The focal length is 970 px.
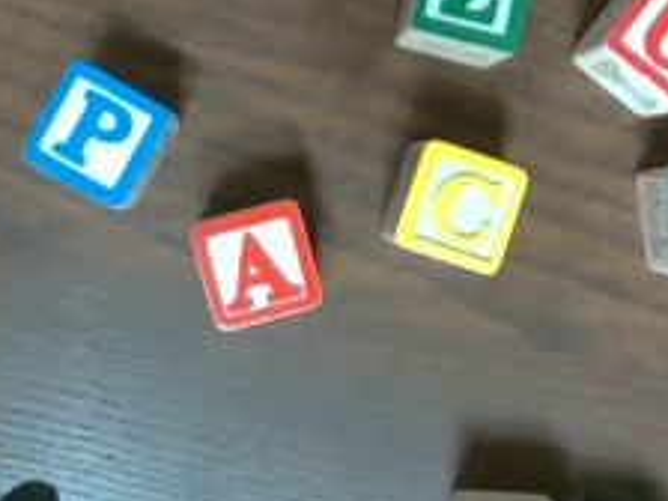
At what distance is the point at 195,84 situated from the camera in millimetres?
283

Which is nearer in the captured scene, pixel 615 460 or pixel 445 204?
pixel 445 204

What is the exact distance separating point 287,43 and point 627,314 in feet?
0.431

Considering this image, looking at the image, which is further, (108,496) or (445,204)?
(108,496)

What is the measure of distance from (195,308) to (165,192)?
0.116 feet

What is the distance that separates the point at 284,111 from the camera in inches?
11.25

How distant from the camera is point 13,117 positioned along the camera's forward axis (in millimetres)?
279

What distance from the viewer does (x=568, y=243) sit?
29.5 cm

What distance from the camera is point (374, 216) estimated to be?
0.290 m

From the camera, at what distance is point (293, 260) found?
0.848ft

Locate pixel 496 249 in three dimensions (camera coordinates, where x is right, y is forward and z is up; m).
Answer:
(0.043, 0.263, 0.001)

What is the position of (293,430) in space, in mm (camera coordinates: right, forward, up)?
(-12, 292, -53)

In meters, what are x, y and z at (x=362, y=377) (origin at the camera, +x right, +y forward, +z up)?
(0.008, 0.293, -0.037)

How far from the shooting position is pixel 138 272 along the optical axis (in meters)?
0.285

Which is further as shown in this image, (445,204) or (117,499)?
(117,499)

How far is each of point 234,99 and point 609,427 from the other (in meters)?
0.151

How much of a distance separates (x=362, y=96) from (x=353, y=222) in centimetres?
3.7

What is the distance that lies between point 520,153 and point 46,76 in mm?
143

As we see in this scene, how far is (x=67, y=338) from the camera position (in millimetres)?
285

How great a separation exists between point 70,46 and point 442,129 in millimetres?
113

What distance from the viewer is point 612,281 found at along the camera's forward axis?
29.7cm
